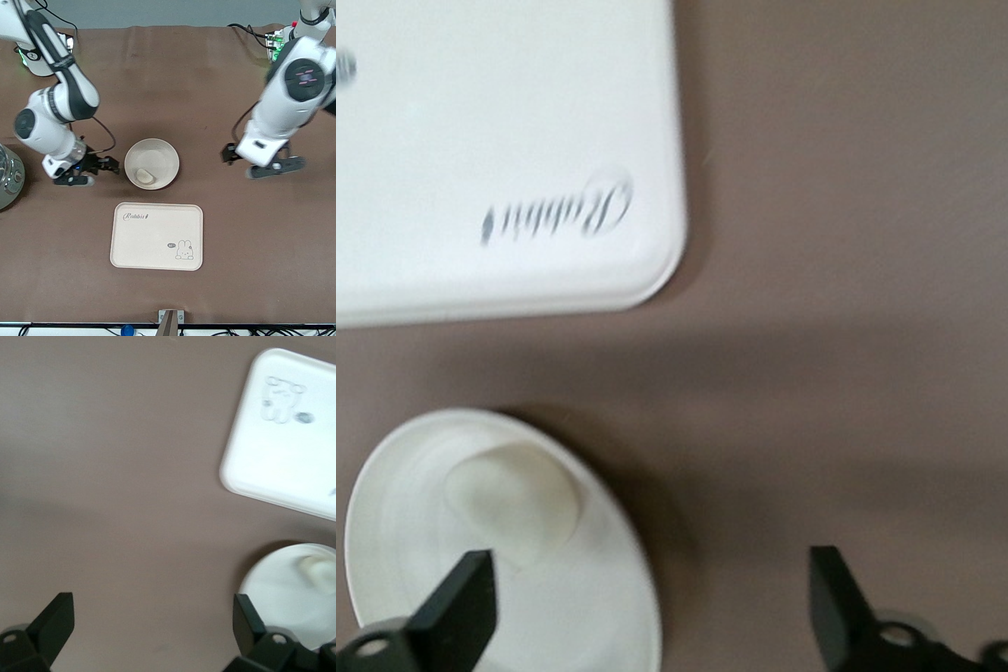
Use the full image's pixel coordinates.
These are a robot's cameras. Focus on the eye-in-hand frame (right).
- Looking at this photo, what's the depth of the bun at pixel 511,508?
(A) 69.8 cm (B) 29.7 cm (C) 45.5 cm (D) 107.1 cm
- B
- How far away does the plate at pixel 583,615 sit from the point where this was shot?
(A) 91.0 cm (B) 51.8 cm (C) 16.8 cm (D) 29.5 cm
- D
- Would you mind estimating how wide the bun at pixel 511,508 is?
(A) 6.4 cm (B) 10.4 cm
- A
